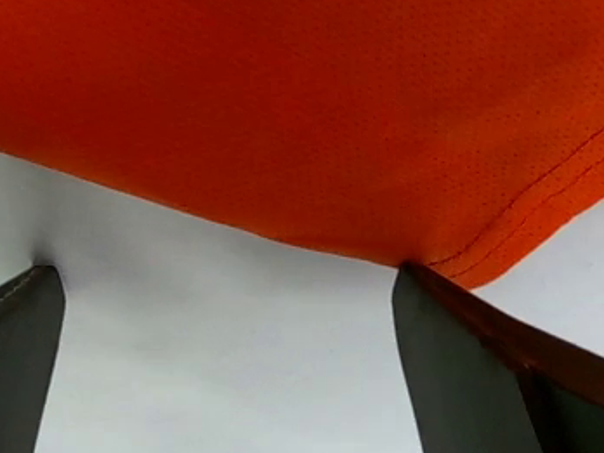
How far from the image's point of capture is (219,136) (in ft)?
0.368

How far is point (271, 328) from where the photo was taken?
0.180 meters

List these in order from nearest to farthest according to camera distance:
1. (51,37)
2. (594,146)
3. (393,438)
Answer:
(51,37)
(594,146)
(393,438)

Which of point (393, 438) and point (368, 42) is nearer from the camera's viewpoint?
point (368, 42)

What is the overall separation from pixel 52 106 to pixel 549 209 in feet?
0.332

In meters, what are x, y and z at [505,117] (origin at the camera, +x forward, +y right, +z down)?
(0.123, 0.035, -0.019)

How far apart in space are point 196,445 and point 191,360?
0.242 ft

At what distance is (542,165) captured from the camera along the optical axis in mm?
137

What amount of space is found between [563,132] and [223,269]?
2.90 inches

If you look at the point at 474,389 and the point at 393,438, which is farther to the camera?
the point at 393,438

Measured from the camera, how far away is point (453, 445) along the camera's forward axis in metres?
0.112

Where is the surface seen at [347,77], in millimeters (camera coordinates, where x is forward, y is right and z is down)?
(108, 7, -24)

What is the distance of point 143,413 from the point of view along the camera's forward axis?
0.215 meters

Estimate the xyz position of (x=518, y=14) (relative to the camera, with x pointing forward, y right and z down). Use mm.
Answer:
(105, 32, -32)

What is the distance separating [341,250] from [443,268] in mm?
26

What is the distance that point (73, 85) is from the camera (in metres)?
0.098

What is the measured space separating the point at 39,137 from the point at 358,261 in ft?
0.261

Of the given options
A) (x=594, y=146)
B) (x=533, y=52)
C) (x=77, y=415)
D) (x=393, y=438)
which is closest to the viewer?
(x=533, y=52)

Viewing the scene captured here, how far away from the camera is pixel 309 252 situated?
0.498 feet

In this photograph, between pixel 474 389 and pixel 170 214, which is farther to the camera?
pixel 170 214

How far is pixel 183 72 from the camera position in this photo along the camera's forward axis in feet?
0.330

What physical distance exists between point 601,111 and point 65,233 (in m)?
0.102

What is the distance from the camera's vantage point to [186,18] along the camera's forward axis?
9.3cm
